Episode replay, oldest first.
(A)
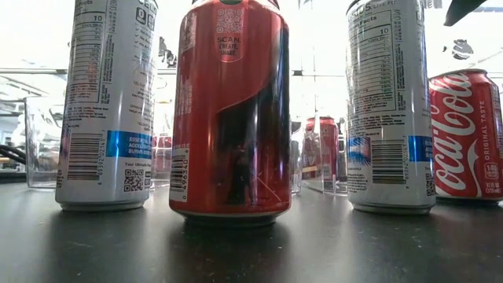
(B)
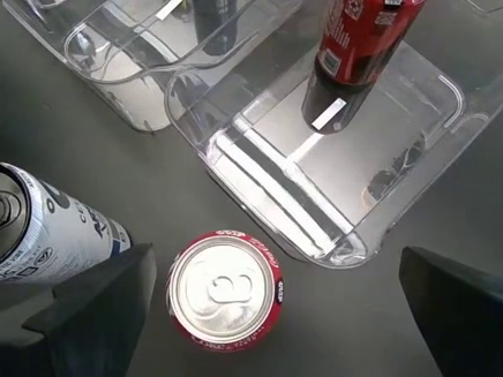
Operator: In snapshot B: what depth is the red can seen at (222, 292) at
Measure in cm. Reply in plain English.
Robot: I'd say 19.2 cm.
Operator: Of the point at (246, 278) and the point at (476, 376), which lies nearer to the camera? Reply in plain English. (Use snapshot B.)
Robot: Should be the point at (476, 376).
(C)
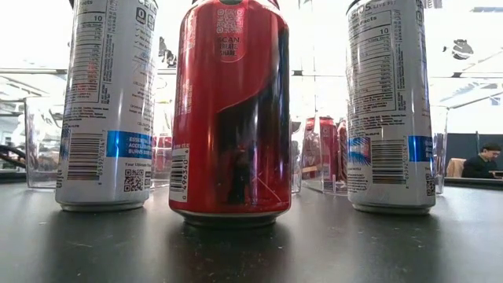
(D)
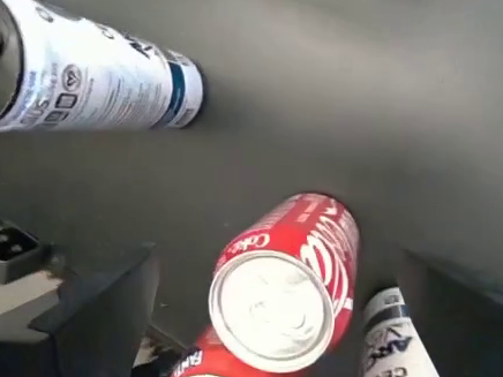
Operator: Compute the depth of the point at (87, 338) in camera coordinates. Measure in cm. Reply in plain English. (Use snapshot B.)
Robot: Roughly 6.9 cm from the viewpoint.
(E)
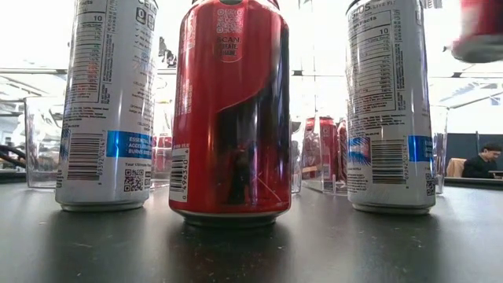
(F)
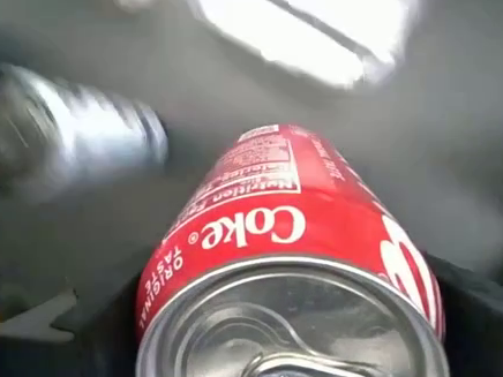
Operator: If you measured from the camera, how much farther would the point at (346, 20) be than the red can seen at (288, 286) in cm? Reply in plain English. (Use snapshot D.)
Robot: Depth difference is 9.7 cm.
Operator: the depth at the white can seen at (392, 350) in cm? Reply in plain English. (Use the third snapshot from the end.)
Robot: About 19.9 cm from the camera.
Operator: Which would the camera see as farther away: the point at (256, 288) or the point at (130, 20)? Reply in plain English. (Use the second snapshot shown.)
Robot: My answer is the point at (130, 20).
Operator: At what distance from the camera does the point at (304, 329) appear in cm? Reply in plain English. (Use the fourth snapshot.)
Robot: Depth: 14.8 cm.
